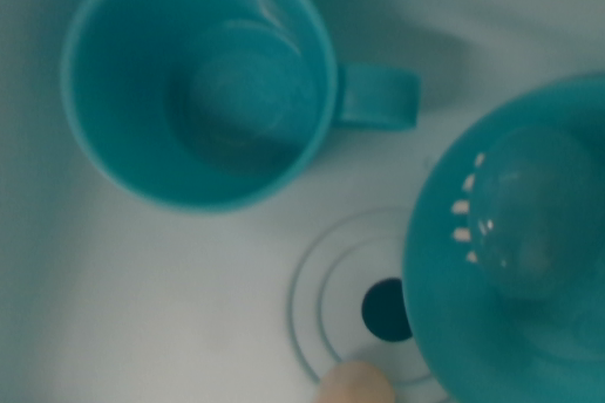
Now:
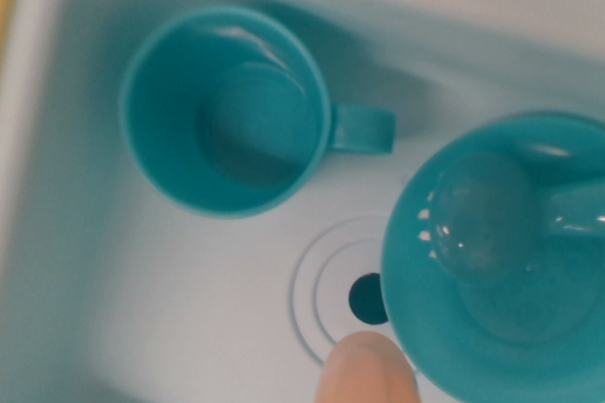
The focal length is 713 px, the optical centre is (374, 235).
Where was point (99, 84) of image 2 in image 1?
[35, 45]
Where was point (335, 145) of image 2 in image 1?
[343, 117]
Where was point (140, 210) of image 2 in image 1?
[100, 206]
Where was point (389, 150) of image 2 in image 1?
[412, 122]
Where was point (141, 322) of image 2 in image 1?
[106, 344]
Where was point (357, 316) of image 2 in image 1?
[372, 332]
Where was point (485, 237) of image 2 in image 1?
[541, 233]
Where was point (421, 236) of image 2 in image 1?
[457, 234]
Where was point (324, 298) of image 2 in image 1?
[332, 310]
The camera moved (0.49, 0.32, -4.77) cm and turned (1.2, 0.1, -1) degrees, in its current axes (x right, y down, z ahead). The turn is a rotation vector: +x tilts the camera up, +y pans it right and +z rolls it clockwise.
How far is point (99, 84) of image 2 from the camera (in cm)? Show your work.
Same point in image 1: (35, 45)
Lens distortion: small
Corrected for the turn = (35, 45) rotated by (-1.2, -0.1, 1) degrees = (39, 55)
Parallax in x = 39 - 99 = -60 px
Pixels from centre = 39 - 374 = -335 px
Depth = (focal length · move right - pixels from centre · move ahead) / parallax = (713 · 0.49 - (-335) · (-4.77)) / (-60) = (349.37 - 1597.95) / (-60) = -1248.58 / (-60) = 20.8 cm
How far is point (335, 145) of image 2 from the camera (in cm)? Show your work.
Same point in image 1: (343, 117)
Lens distortion: small
Corrected for the turn = (343, 117) rotated by (-1.2, -0.1, 1) degrees = (344, 132)
Parallax in y = 132 - 145 = -13 px
Pixels from centre = 132 - 235 = -103 px
Depth = (focal length · move down - pixels from centre · move ahead) / parallax = (713 · 0.32 - (-103) · (-4.77)) / (-13) = (228.16 - 491.31) / (-13) = -263.15 / (-13) = 20.2 cm
